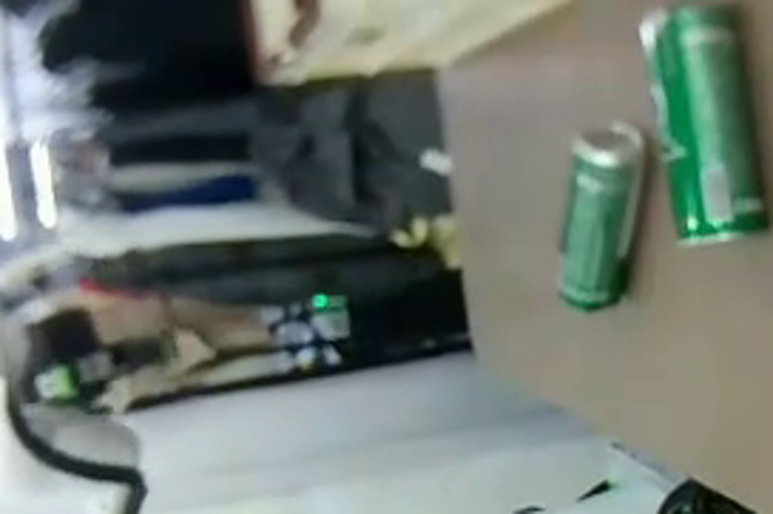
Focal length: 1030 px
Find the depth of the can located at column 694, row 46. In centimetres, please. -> about 52.3 centimetres
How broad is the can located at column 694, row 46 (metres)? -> about 0.051 metres
